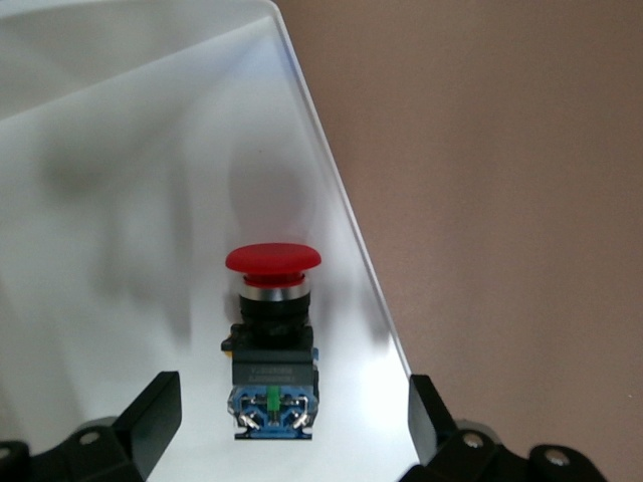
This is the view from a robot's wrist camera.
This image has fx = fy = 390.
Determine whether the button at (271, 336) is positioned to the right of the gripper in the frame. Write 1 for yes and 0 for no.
0

